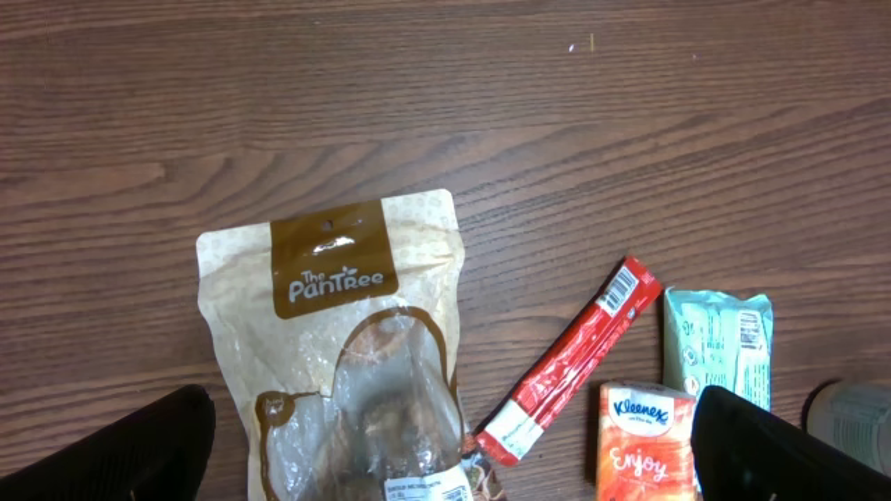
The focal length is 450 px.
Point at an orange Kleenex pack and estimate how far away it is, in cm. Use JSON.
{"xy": [648, 439], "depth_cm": 26.6}
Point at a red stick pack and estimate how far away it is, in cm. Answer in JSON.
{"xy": [578, 354], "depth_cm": 29.1}
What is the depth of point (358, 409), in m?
0.260
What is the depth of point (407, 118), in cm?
29.7
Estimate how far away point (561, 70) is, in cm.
31.6
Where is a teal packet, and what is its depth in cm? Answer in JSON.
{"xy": [717, 341], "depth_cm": 29.4}
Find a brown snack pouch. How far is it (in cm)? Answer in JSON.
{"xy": [334, 320], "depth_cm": 25.2}
